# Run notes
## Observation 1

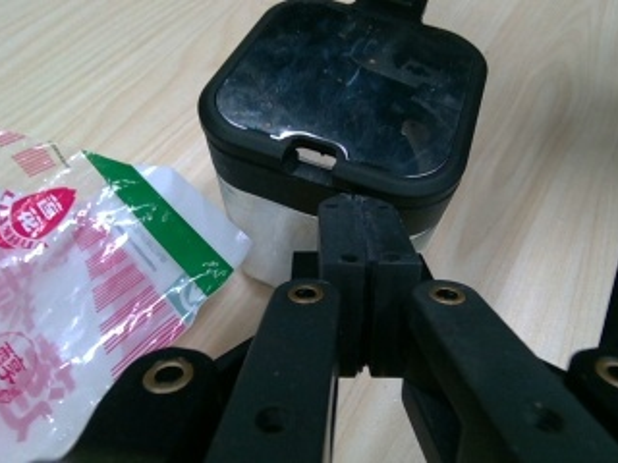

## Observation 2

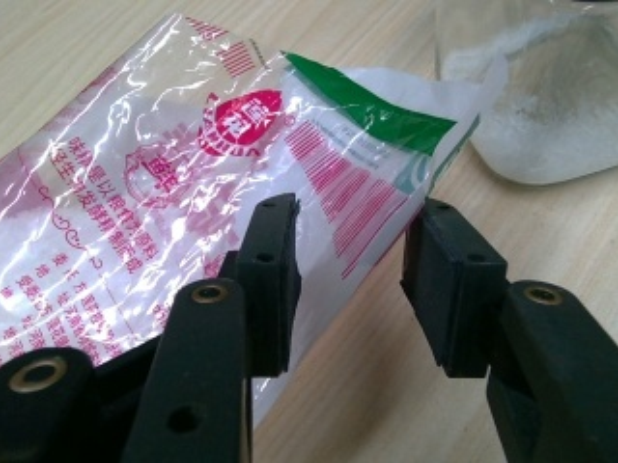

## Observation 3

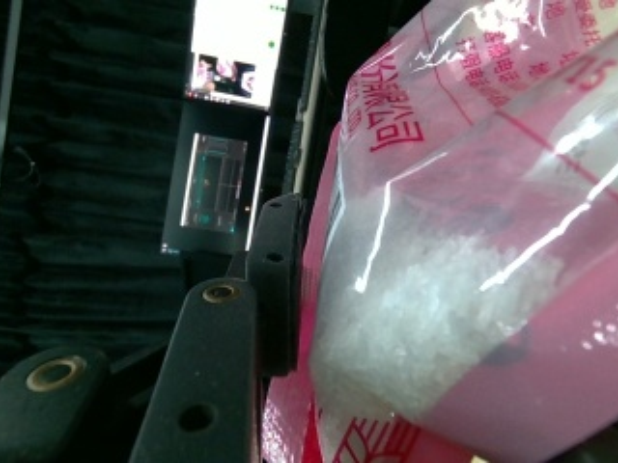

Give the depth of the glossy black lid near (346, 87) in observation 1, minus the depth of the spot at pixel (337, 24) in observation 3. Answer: -102.6 cm.
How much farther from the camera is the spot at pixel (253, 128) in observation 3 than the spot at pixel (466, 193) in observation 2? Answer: 161.3 cm.
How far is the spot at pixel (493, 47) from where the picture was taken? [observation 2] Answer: 16.9 cm.
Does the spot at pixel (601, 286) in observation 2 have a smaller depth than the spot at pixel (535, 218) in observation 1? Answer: Yes.
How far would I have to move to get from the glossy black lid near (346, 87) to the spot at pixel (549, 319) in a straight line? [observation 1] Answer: 13.6 cm.
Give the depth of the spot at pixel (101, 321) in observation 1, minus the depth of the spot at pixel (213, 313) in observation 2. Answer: 6.7 cm.
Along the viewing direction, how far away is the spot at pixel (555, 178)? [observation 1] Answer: 22.0 cm.
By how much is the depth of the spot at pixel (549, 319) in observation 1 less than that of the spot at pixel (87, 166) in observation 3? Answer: 196.9 cm.
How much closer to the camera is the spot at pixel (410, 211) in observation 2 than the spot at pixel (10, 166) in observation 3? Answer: 202.9 cm.
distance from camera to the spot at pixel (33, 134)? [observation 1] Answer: 22.6 cm.
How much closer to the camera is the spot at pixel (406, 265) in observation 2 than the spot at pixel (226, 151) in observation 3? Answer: 165.0 cm.
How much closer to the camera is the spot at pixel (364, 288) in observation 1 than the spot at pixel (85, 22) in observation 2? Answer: 17.2 cm.
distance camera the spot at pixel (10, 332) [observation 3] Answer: 223.9 cm.
